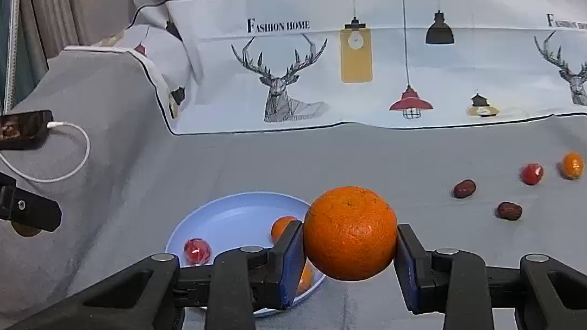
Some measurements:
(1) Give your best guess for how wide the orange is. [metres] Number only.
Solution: 0.030
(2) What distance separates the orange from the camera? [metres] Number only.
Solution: 0.125
